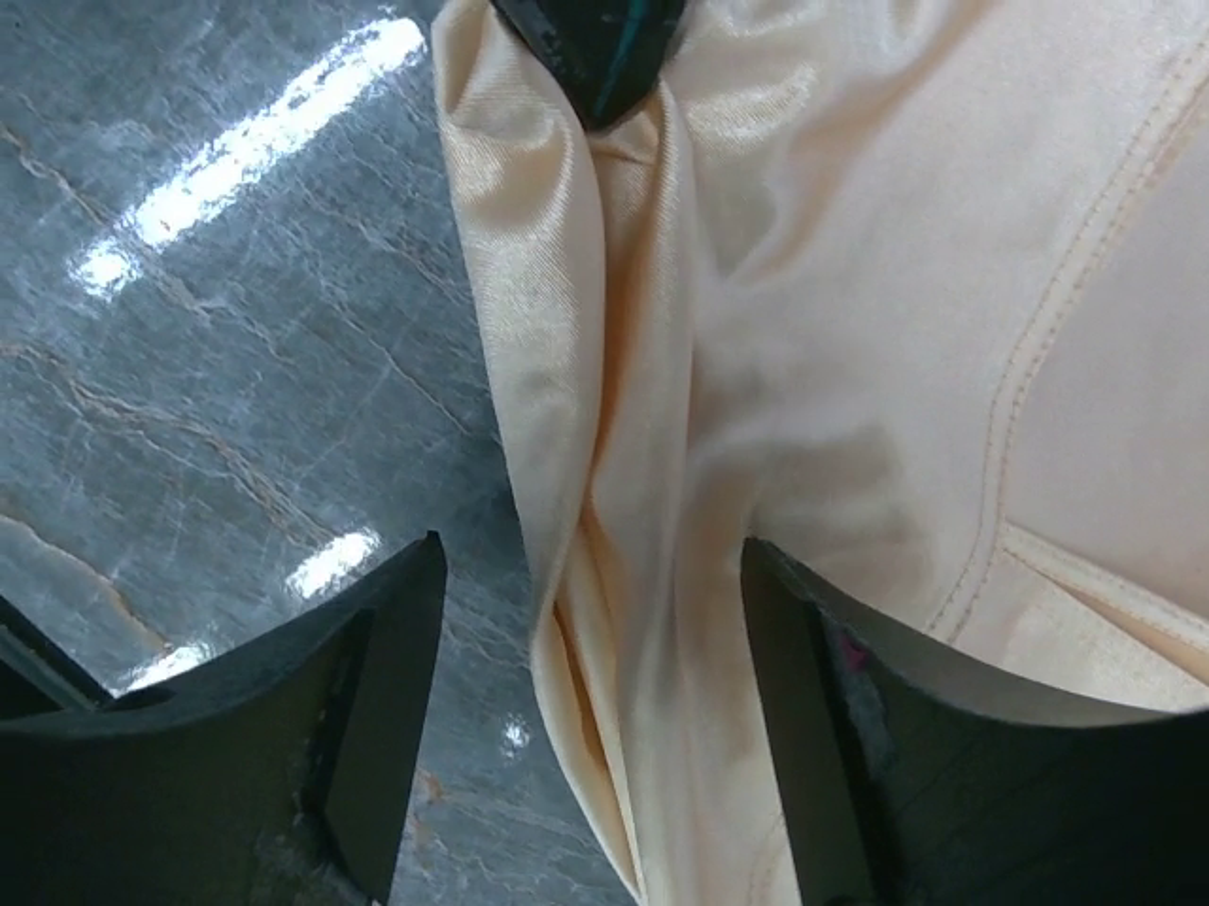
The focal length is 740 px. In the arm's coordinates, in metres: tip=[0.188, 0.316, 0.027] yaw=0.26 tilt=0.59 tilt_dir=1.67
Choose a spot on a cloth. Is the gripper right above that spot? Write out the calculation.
Cloth: at (862, 306)
Spot straight below the gripper: (589, 549)
Offset right in the image ≈ 0.059 m
Offset up in the image ≈ 0.047 m
Image right, in the arm's axes = (cos(yaw), sin(yaw)) = (cos(0.26), sin(0.26)) = (0.966, 0.257)
Image up, in the arm's axes = (-sin(yaw), cos(yaw)) = (-0.257, 0.966)
Move = offset right · image right + offset up · image up = 0.059 · (0.966, 0.257) + 0.047 · (-0.257, 0.966) = (0.045, 0.061) m
Goal = tip + move = (0.188, 0.316) + (0.045, 0.061) = (0.233, 0.377) m
Distance to move = √(0.045² + 0.061²) = 0.076 m
Lined up (within 0.02 m)? 0.076 ≥ 0.02, so no
